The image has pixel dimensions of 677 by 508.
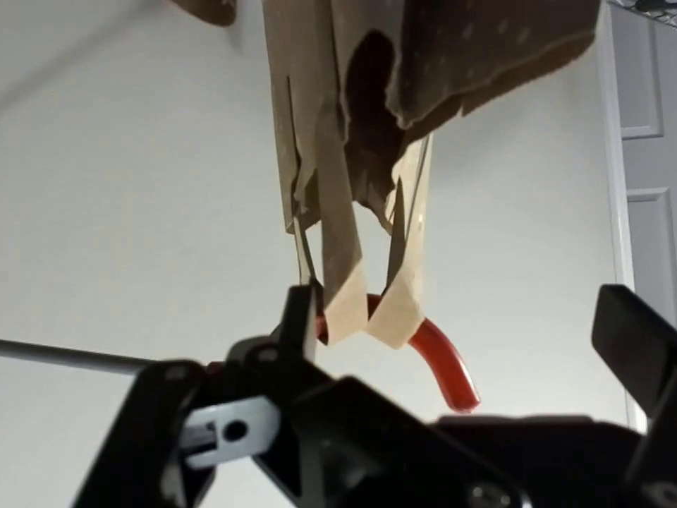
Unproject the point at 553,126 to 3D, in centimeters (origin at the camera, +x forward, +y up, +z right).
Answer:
(96.2, 24.1, 40.6)

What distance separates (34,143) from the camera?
19.59 inches

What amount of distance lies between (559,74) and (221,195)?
746mm

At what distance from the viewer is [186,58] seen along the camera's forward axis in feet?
1.912

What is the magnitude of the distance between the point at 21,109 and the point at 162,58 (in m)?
0.149

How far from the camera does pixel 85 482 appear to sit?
8.3 cm

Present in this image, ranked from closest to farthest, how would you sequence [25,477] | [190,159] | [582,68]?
[25,477] → [190,159] → [582,68]

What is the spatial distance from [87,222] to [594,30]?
506 mm

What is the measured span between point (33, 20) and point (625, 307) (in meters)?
0.569

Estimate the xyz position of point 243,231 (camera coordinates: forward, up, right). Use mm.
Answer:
(600, 26, -108)

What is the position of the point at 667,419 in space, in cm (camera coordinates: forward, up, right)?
(8.5, -2.8, 5.6)

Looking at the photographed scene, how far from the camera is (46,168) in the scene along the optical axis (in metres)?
0.501

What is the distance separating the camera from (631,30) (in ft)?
5.826

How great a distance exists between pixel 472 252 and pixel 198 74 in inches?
18.76

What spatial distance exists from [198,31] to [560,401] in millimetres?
813

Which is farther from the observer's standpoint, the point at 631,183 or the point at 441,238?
the point at 631,183

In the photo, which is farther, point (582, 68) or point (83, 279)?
point (582, 68)

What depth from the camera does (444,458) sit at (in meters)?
0.075

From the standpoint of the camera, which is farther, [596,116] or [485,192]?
[596,116]

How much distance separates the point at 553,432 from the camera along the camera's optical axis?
9.2 cm

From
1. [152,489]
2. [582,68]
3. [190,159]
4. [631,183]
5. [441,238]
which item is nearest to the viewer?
[152,489]

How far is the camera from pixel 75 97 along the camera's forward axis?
519mm

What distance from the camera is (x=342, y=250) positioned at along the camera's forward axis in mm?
175
